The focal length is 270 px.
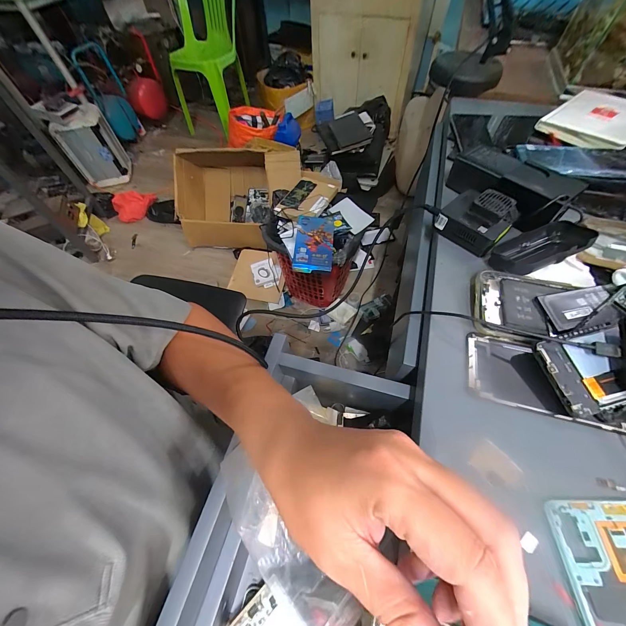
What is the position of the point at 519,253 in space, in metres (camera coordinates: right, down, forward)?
(0.262, -0.075, 0.344)

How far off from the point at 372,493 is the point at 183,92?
279.2cm

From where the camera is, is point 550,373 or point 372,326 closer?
point 550,373

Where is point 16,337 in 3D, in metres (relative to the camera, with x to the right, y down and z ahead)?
(-0.173, 0.015, 0.158)

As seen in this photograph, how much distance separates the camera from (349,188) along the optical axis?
1.304 metres

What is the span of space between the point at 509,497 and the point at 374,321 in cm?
87.3

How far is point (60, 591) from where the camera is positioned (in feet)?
0.511

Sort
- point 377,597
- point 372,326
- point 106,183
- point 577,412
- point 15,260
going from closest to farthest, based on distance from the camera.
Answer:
point 377,597 < point 15,260 < point 577,412 < point 372,326 < point 106,183

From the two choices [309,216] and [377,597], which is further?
[309,216]

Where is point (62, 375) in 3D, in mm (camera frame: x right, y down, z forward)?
(-162, 41, 176)

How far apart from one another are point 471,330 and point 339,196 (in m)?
0.798

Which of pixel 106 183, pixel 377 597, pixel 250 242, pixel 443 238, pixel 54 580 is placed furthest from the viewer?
pixel 106 183

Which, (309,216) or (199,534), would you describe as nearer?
(199,534)

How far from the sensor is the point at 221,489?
0.271 m

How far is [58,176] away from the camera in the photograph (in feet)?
5.616

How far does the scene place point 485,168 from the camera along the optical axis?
368 millimetres

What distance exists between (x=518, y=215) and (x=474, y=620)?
402mm

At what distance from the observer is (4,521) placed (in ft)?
0.458

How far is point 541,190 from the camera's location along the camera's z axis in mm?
337

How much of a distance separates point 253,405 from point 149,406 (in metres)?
0.105

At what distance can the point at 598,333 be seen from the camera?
266mm

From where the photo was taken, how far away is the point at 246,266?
1.298 m

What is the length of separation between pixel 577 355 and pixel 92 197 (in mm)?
2049
